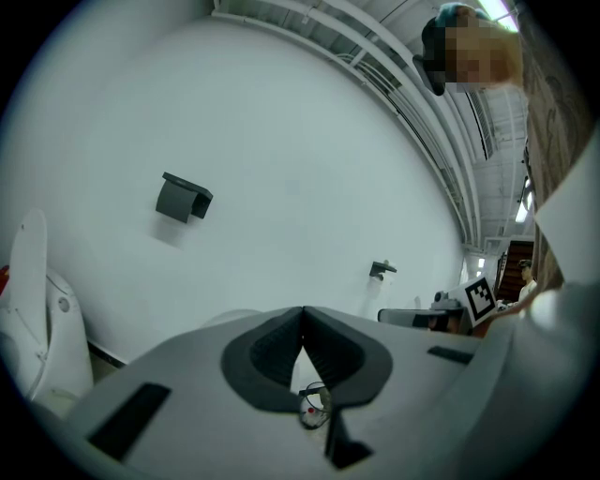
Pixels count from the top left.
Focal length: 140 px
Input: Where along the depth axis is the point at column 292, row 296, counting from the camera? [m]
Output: 0.640 m
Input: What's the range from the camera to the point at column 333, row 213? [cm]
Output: 71.8 cm
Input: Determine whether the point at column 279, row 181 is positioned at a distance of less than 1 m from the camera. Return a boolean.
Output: true
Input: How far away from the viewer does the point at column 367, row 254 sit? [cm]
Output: 83.2 cm
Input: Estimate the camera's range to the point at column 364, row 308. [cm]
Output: 84.8 cm
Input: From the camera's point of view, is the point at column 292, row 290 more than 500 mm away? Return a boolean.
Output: true
